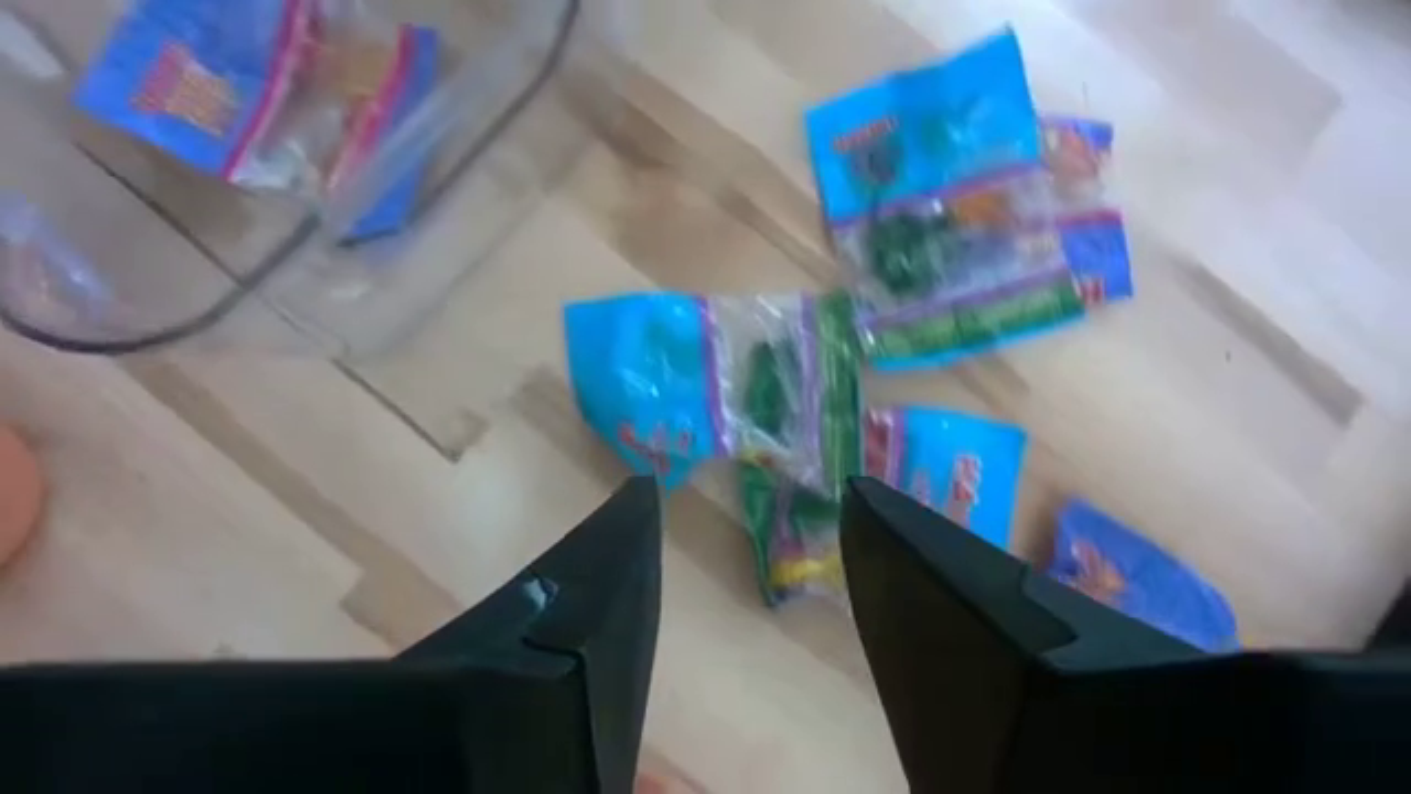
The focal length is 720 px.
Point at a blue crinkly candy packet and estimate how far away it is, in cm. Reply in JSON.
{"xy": [1110, 561], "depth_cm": 23.7}
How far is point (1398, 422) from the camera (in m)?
0.254
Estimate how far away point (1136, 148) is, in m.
0.257
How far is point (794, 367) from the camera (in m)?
0.237
